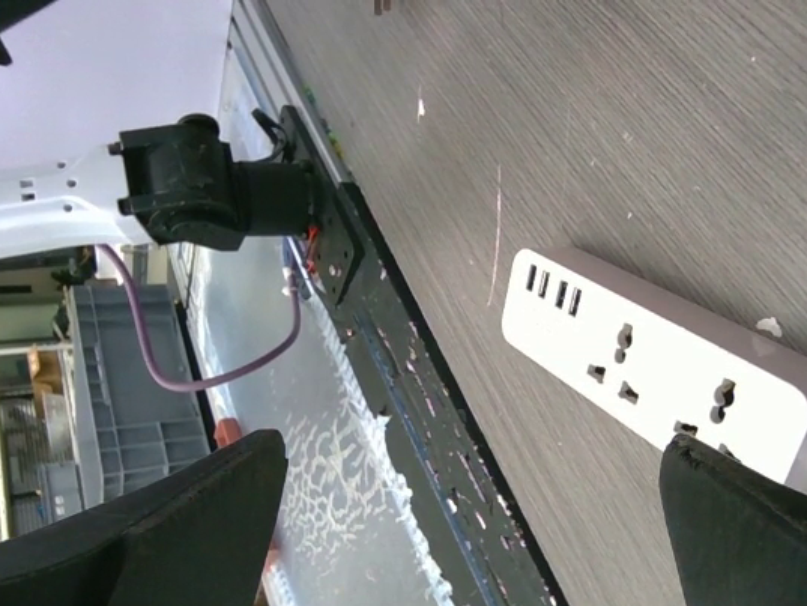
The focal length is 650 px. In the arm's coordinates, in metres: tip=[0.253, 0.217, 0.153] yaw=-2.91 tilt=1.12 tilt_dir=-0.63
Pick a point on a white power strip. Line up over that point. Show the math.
White power strip: at (681, 372)
Going straight down, the gripper lands at: (748, 398)
Error right in the image: about -0.028 m
Error up in the image: about 0.006 m
Image right, in the arm's axes = (cos(yaw), sin(yaw)) = (cos(-2.91), sin(-2.91)) = (-0.973, -0.230)
Image up, in the arm's axes = (-sin(yaw), cos(yaw)) = (0.230, -0.973)
Move = error right * image right + error up * image up = -0.028 * (-0.973, -0.230) + 0.006 * (0.230, -0.973) = (0.029, 0.001) m
Goal = tip + move = (0.253, 0.217) + (0.029, 0.001) = (0.282, 0.218) m
Distance to move = sqrt(0.029^2 + 0.001^2) = 0.029 m
Already lined up (within 0.02 m)? 0.029 >= 0.02, so no
